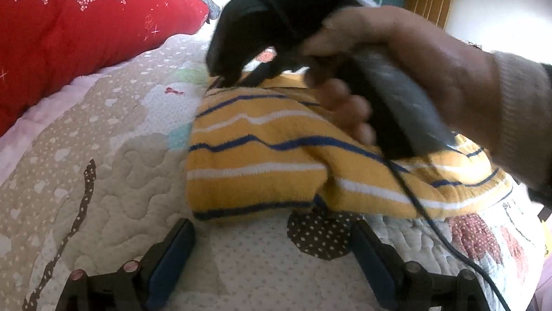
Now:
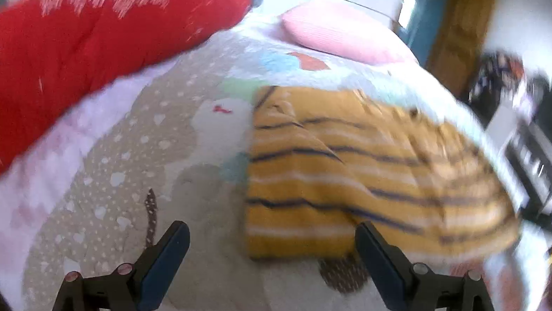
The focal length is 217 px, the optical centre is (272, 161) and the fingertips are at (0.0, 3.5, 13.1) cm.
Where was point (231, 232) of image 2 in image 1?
[176, 199]
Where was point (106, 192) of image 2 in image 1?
[49, 167]
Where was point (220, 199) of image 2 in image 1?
[164, 166]
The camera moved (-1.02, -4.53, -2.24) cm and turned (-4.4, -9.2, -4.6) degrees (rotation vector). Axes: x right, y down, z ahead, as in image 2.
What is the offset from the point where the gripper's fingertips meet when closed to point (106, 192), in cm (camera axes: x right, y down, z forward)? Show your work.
In image 1: (49, 167)
Lens distortion: too large to triangulate
Depth by eye ~ 15.1 cm
Right of the camera ~ -14.9 cm
Down from the camera ~ 2.8 cm
From the fingertips = (right, down, depth) - fingertips = (-14.9, 2.8, 15.1) - (0.0, 3.5, 13.1) = (-14.9, -0.7, 2.0) cm
Between the fingers? no
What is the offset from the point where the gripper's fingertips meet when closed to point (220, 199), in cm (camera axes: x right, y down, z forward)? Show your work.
In image 1: (164, 166)
Lens distortion: small
With the camera's turn undone = (164, 166) rotated by (4.4, 9.2, 4.6) degrees = (205, 143)
Disparity in y = 143 - 199 = -56 px
Pixels from centre = 143 - 161 = -18 px
Depth = (focal length * move down - pixels from centre * move ahead) / disparity = (217 * (-4.53) - (-18) * (-2.24)) / (-56) = (-983.01 - 40.32) / (-56) = -1023.33 / (-56) = 18.3 cm
Right of the camera ~ -4.5 cm
Down from the camera ~ 3.3 cm
From the fingertips = (right, down, depth) - fingertips = (-4.5, 3.3, 18.3) - (0.0, 3.5, 13.1) = (-4.5, -0.2, 5.2) cm
Between the fingers? no
